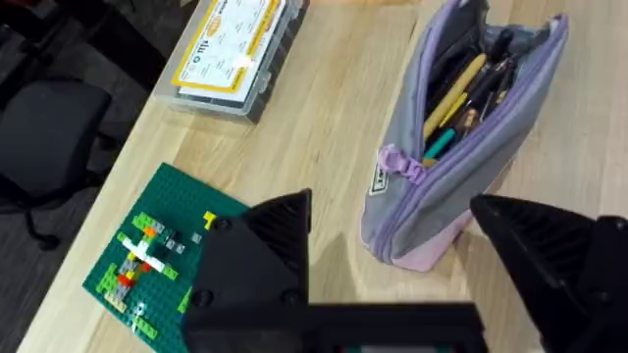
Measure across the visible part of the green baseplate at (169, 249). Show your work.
Actual size ≈ 15.9 cm
Edges: (129, 327), (204, 185)
Size in the image = √((204 − 129)² + (327 − 185)²) = 161 px
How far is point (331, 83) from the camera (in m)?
0.398
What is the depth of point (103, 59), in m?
2.072
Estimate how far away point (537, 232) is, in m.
0.133
